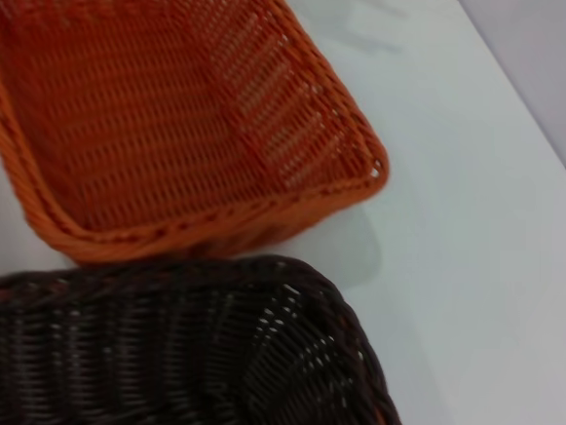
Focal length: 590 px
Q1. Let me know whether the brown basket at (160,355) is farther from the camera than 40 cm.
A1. No.

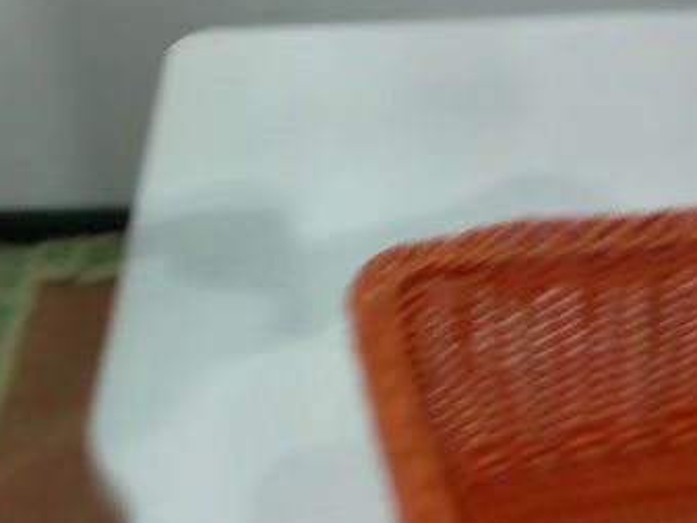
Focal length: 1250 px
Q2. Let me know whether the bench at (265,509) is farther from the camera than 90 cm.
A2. No.

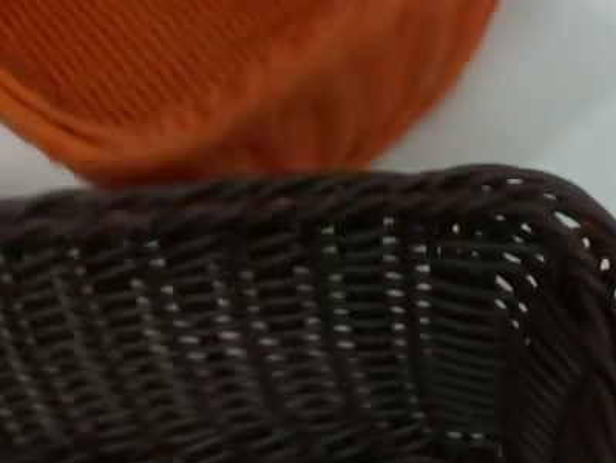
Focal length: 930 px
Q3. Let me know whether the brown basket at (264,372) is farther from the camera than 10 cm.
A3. Yes.

